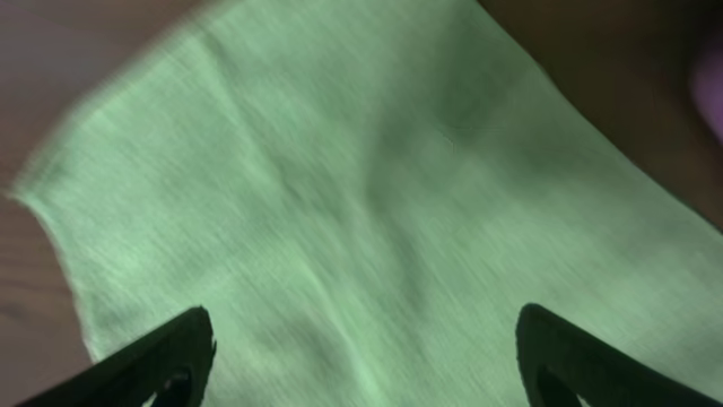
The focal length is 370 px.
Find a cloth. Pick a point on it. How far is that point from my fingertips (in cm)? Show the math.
Where the fingertips would meet: at (357, 336), depth ≈ 9.5 cm
Cloth: at (334, 175), depth ≈ 18.4 cm
Ahead = object depth - fingertip depth = 18.4 - 9.5 = 8.9 cm
Right of the fingertips ≈ -1.1 cm
Down from the fingertips ≈ -4.8 cm
Distance = √(ahead² + right² + down²) = √(8.9² + (-1.1)² + (-4.8)²) = 10.2 cm
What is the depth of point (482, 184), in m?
0.165
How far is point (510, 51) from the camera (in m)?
0.160
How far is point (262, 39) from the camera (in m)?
0.193
